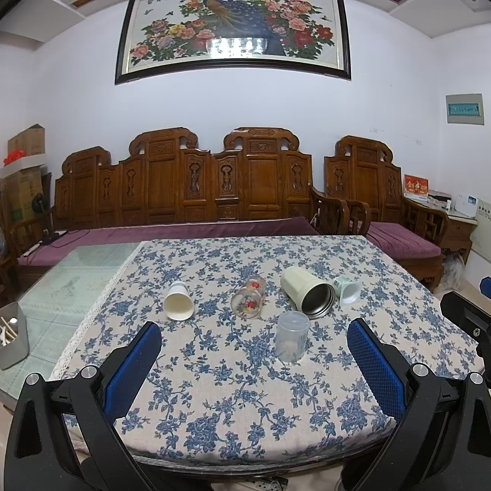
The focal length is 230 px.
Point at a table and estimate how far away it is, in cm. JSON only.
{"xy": [218, 416], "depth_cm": 29.0}
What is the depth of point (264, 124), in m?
1.451
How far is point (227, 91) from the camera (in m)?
1.331
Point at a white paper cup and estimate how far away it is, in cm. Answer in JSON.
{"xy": [178, 300], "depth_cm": 48.2}
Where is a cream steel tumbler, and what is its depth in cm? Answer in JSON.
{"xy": [307, 289], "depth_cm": 47.1}
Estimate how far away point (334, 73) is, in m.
1.277
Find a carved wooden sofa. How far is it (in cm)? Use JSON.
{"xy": [218, 189], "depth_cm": 152.8}
